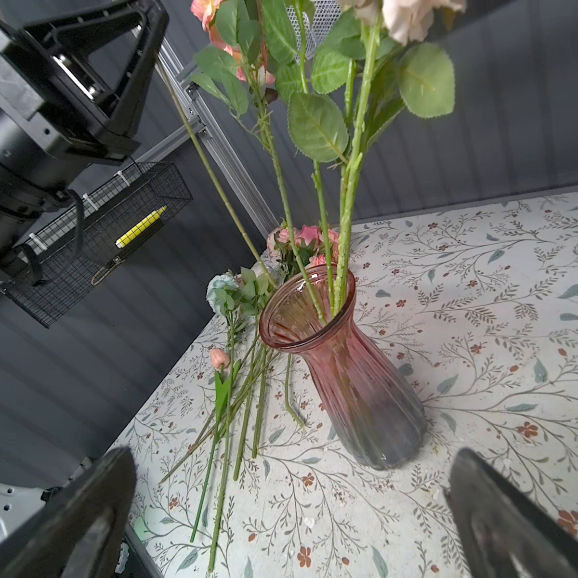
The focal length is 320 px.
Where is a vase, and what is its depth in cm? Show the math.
Position in the image: (374, 408)
Endpoints: (292, 279), (393, 467)
Span in the image = √((393 − 292)² + (467 − 279)²) = 213 px
Physical span ≈ 22.0 cm
Distance = focal length × physical span ÷ span in the image = 320 × 22.0 ÷ 213 = 33.1 cm
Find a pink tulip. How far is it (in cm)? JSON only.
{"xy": [220, 360], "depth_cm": 67.2}
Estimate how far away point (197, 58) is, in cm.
31.0
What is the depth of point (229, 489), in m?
0.462
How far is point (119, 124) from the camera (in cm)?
20.9
